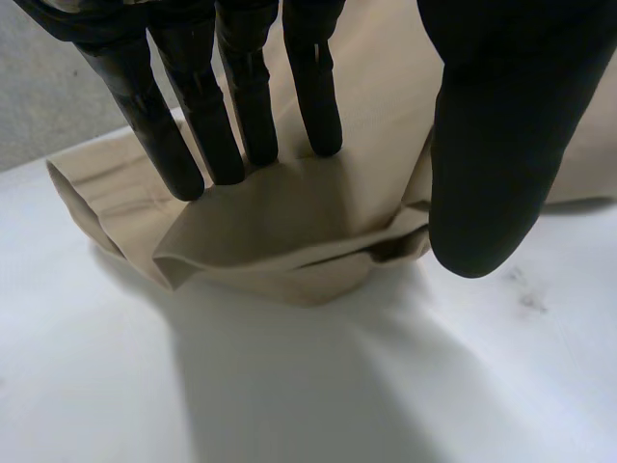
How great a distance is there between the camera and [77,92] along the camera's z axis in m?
0.613

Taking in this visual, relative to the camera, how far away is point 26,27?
556mm

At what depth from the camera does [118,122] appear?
65.5cm

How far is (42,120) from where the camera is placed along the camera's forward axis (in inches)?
24.00
